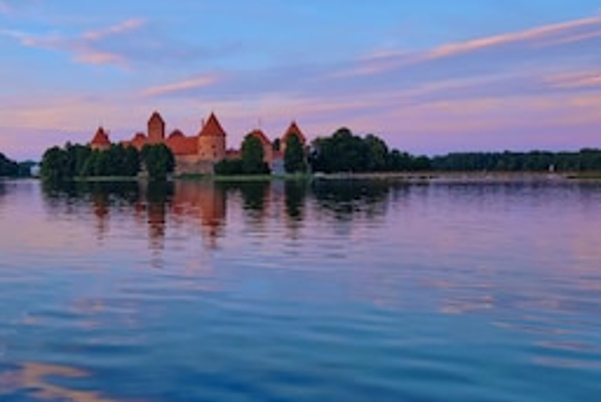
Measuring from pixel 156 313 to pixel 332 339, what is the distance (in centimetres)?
551

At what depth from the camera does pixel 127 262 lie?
1286 inches

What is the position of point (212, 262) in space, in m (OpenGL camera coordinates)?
(-4.09, -2.82, -33.40)

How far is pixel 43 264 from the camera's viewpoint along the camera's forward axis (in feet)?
102

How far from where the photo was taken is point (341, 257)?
117ft

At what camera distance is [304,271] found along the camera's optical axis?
3054 centimetres

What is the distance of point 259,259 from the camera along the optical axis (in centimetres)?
3456

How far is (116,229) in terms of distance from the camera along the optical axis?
51599 mm

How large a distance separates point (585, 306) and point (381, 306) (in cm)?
603

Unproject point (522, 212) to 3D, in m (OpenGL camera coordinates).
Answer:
(19.81, -1.02, -74.95)

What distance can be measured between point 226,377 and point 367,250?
24.8 m

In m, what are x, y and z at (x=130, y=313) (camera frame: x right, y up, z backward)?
(-4.97, -3.33, -20.94)

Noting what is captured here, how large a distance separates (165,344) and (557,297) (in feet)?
46.0

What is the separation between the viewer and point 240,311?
2171 centimetres

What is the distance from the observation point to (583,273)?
31.7 meters

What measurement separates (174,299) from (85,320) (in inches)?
164

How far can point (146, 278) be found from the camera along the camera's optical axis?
2781 cm

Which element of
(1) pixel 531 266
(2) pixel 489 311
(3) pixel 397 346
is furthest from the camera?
(1) pixel 531 266

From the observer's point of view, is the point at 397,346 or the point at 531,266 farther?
the point at 531,266

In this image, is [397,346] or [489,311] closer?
[397,346]

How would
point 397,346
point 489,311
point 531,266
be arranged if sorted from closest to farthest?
point 397,346
point 489,311
point 531,266

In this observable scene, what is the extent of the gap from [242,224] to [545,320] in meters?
37.8
